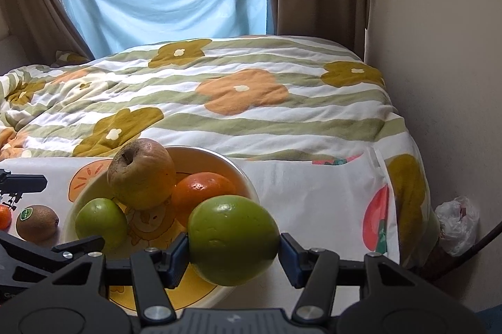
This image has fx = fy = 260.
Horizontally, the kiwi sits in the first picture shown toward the left.
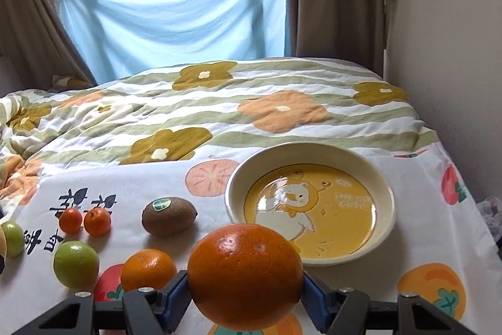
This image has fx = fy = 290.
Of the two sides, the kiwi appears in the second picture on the left.
